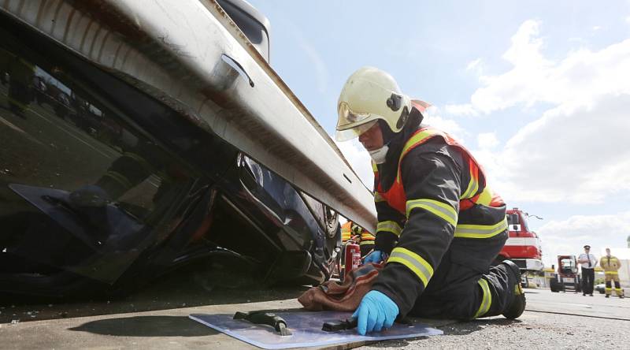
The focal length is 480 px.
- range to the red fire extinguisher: 3.77 meters
